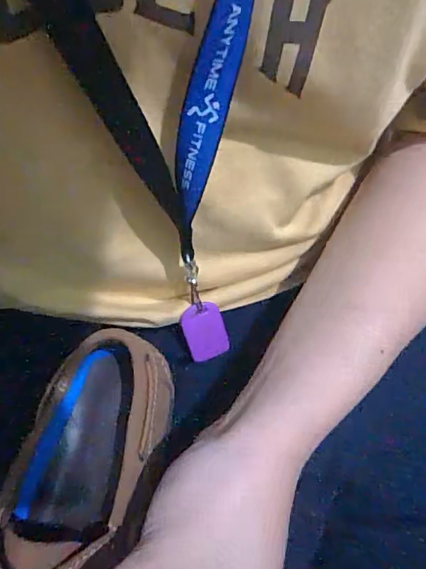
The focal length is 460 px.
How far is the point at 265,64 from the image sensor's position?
0.201 m

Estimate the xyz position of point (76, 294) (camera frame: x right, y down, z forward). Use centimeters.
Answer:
(-8.6, 0.7, 28.8)

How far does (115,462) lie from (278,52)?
244mm

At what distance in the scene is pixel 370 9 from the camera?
0.588 feet

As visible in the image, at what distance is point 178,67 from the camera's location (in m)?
0.210

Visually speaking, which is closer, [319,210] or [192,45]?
[192,45]

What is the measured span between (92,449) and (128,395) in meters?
0.041

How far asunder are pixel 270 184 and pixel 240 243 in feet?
0.153

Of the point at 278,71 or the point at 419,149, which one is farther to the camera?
the point at 419,149

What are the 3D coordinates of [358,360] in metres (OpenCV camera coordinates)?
(0.074, 0.039, 0.234)

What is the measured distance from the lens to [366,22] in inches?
7.20

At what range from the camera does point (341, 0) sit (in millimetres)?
177

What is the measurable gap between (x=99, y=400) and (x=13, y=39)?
0.207 metres

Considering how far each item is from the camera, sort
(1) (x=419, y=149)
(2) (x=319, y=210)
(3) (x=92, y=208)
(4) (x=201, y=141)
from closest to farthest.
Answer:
(4) (x=201, y=141)
(3) (x=92, y=208)
(1) (x=419, y=149)
(2) (x=319, y=210)

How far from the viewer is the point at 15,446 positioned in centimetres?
25.2

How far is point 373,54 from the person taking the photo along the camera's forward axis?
0.645 ft

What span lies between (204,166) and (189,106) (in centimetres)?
2.9

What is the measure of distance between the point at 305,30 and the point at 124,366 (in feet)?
0.705

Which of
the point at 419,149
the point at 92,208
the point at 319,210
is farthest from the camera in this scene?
the point at 319,210

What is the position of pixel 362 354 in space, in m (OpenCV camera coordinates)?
(0.076, 0.036, 0.235)

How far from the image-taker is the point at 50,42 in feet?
0.587

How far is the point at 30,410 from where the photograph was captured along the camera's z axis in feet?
0.865

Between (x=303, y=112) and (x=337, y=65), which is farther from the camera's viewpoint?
(x=303, y=112)
